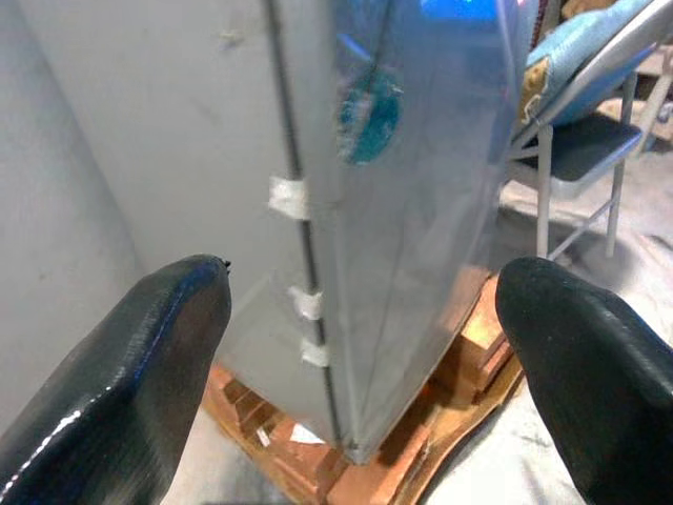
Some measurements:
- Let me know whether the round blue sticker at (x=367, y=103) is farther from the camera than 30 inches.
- Nope
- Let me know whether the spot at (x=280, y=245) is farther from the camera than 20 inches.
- Nope
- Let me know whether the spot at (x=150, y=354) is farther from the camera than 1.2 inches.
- Yep
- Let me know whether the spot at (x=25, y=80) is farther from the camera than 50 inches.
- Nope
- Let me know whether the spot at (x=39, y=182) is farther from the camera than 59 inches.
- Nope
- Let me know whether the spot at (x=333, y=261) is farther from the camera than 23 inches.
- Nope
